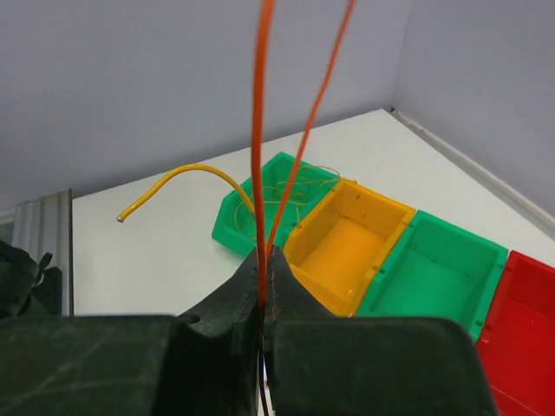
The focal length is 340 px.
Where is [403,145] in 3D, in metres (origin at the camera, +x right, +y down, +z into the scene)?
(0.260, -0.137, 0.714)

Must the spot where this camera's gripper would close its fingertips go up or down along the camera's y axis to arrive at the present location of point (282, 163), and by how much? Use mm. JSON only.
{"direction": "up", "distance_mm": 98}

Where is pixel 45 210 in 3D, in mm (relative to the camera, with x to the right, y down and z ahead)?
(-423, -1, 613)

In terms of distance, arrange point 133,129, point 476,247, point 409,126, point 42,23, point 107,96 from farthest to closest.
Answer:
point 409,126, point 133,129, point 107,96, point 42,23, point 476,247

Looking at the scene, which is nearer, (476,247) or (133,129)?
(476,247)

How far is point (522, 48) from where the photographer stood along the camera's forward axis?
1.706ft

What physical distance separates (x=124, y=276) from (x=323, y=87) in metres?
0.517

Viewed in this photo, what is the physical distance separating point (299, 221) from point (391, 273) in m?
0.138

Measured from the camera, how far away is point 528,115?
547mm

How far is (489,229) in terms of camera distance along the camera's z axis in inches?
21.56

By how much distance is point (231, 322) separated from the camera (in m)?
0.070

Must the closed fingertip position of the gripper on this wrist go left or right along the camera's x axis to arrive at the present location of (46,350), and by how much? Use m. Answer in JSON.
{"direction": "left", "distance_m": 0.017}

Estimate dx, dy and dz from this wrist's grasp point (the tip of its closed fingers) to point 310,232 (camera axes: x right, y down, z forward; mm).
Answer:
(50, 12, 342)

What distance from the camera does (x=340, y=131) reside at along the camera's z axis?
2.486 ft

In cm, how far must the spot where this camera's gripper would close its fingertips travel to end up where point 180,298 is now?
37.4

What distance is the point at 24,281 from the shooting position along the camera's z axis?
15.13 inches

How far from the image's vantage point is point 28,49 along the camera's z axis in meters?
0.494

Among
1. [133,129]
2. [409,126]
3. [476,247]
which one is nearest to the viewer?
[476,247]

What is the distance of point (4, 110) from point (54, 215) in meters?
0.183

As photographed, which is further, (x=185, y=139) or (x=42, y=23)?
(x=185, y=139)

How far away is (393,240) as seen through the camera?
445mm

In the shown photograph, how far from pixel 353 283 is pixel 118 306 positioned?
1.089 ft

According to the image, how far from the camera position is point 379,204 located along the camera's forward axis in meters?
0.506

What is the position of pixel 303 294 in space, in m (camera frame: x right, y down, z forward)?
(0.006, 0.022, 0.091)

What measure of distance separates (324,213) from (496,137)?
0.369 meters

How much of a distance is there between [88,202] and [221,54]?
36.4 centimetres

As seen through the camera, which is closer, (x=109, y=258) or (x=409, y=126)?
(x=109, y=258)
